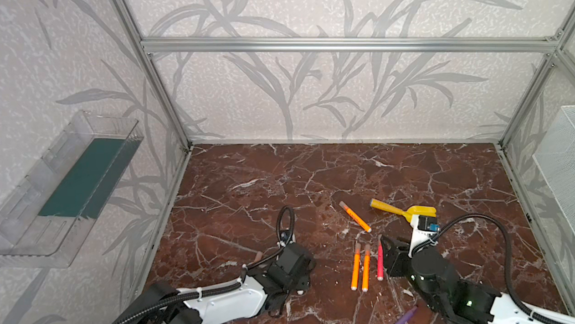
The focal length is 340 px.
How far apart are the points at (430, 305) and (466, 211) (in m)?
0.515
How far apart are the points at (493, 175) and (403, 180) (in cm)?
31.6
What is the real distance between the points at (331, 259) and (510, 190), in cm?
63.9
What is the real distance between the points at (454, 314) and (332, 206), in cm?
53.7
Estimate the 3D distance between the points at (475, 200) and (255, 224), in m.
0.704
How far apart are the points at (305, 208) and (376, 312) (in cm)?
37.5
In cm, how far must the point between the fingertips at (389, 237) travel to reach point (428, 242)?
14.0
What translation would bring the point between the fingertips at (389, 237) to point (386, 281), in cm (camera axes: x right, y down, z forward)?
0.9, 13.8, 10.3
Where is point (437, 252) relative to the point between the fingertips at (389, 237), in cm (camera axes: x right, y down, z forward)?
5.2, -1.2, -19.5
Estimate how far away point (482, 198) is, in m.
1.085
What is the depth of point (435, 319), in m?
0.842
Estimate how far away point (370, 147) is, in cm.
122.8
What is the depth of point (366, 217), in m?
1.034
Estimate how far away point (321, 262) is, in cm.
93.9
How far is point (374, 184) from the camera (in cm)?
111.8
